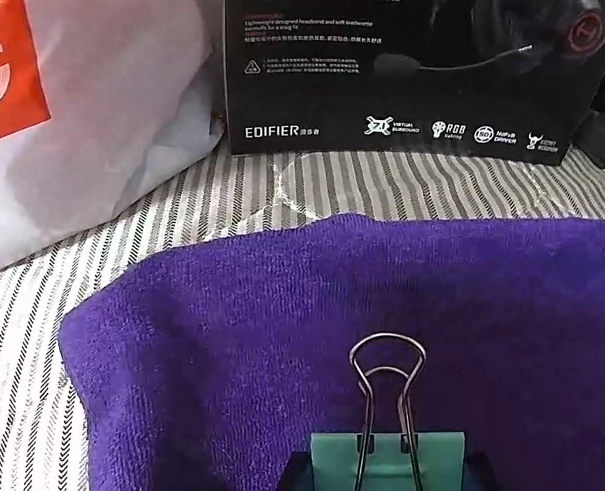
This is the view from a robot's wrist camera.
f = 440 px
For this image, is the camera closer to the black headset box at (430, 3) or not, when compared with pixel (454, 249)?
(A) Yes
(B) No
B
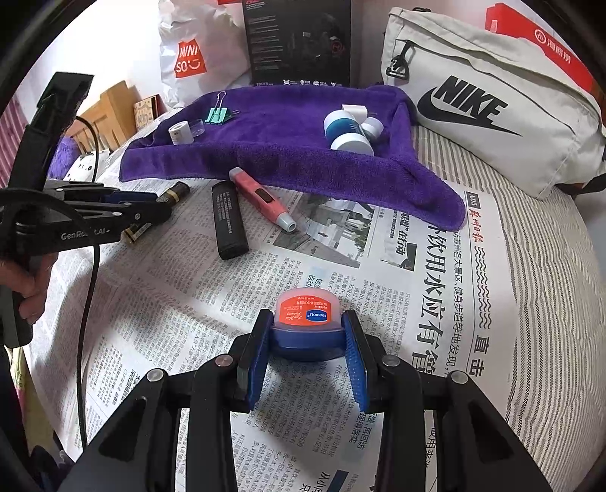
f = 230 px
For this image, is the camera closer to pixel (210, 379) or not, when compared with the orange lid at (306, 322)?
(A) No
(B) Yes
B
